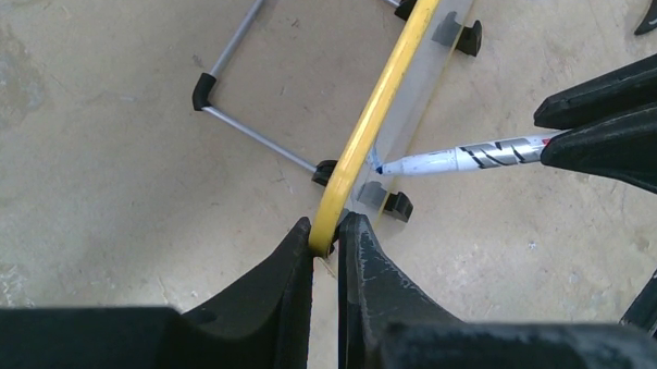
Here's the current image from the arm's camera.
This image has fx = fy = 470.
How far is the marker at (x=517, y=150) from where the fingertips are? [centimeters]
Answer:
7.0 centimeters
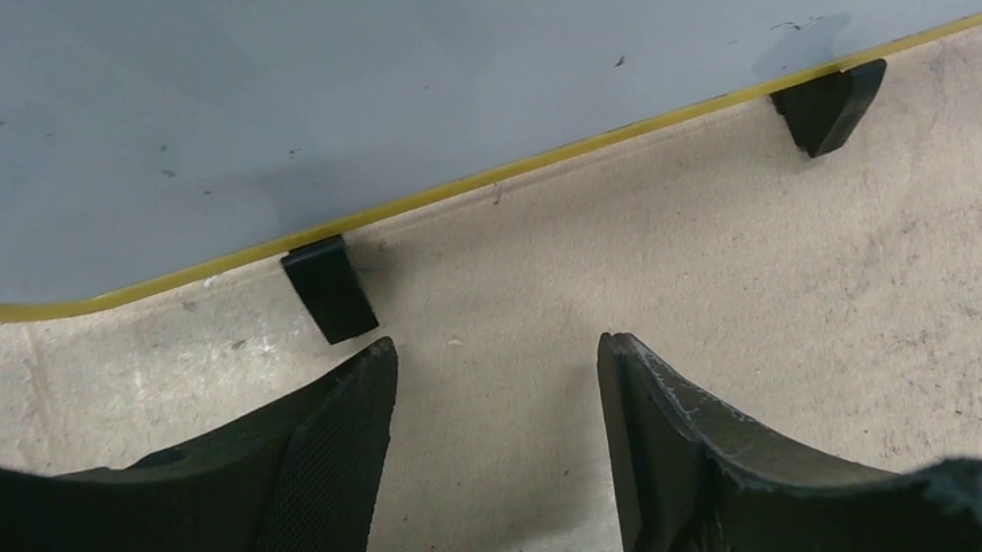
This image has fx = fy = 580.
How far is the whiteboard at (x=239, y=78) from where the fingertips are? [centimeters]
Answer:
8.9 centimeters
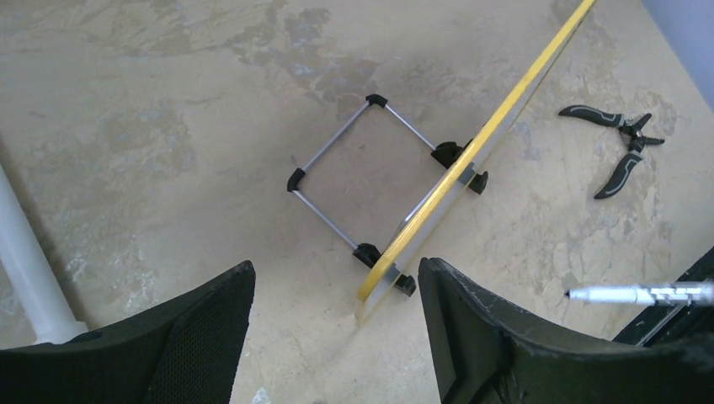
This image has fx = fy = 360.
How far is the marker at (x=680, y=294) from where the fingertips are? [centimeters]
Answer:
15.8 centimeters
